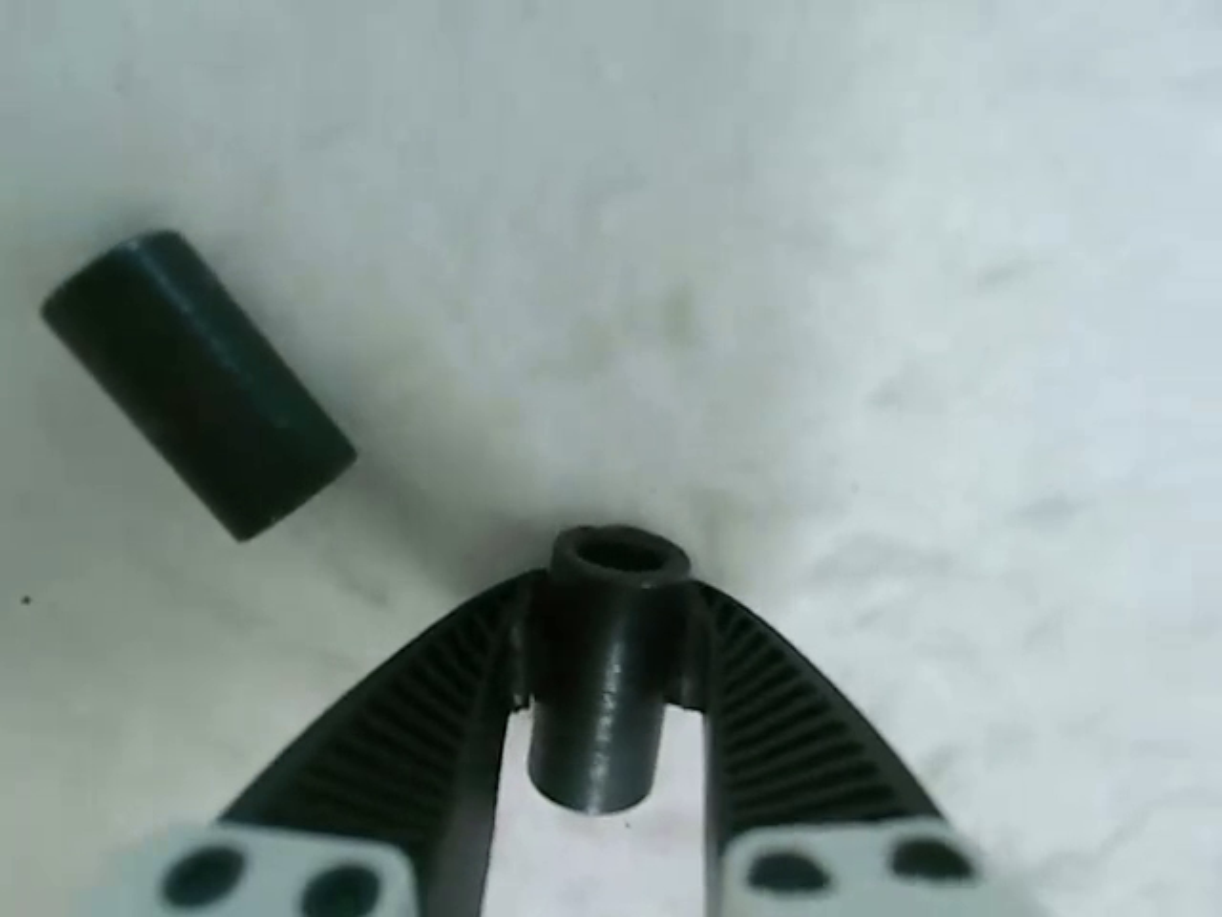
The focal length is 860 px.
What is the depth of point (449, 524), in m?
0.13
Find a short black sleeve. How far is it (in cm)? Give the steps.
Location: (611, 671)
Opposite edges: (613, 526), (613, 812)
Size in the image = 812 − 526 = 286 px
Actual size ≈ 4.2 cm
Depth = focal length × actual size / size in the image = 860 × 4.2 / 286 = 12.6 cm
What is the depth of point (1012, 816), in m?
0.15
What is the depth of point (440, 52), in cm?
11.0
